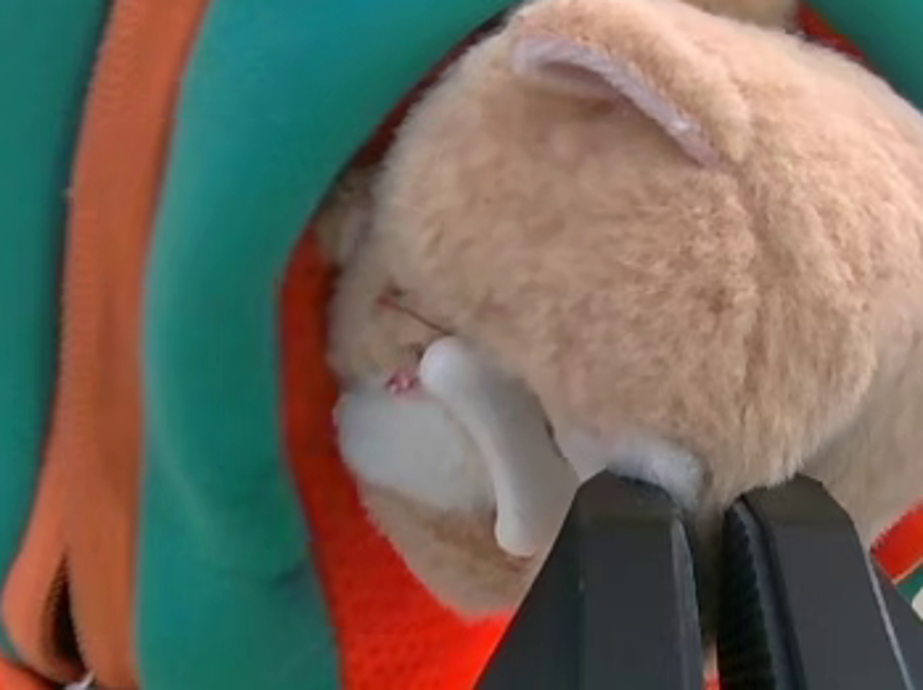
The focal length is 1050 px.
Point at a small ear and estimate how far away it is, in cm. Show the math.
Pixel: (601, 43)
Edges: (531, 5), (747, 111)
Apparent span = sqrt((747 - 531)^2 + (111 - 5)^2) = 241 px
Real span ≈ 2.1 cm
Depth = focal length * real span / apparent span = 1050 * 2.1 / 241 = 9.1 cm
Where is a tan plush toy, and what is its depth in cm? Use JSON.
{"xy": [659, 244], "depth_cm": 8.4}
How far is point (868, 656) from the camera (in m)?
0.068
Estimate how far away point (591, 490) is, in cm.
8.3
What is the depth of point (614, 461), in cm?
8.6
